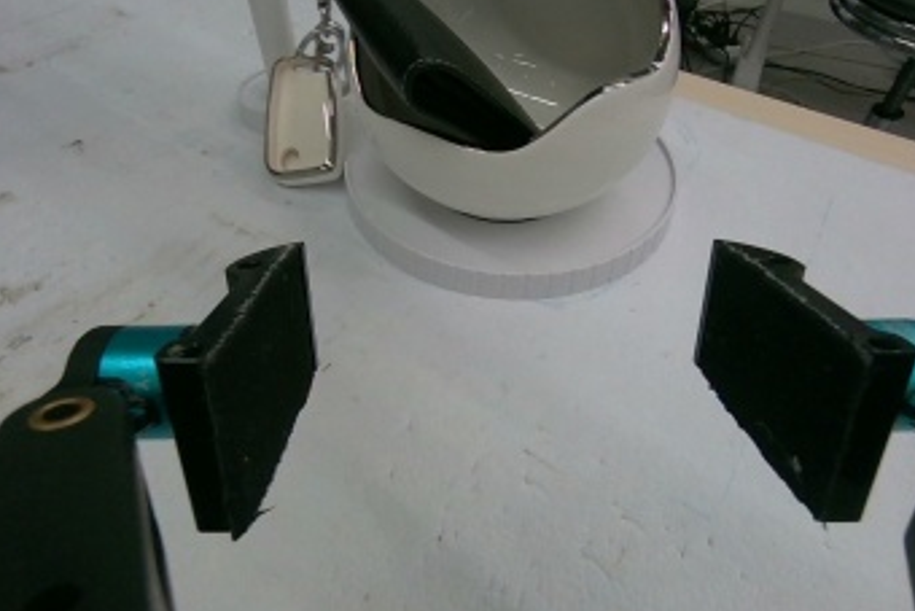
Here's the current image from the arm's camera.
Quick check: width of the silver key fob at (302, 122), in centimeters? 3.7 centimeters
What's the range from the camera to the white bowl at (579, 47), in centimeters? 28.4 centimeters
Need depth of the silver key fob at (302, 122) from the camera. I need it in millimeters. 308 millimeters
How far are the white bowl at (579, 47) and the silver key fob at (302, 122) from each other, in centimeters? 14.6 centimeters
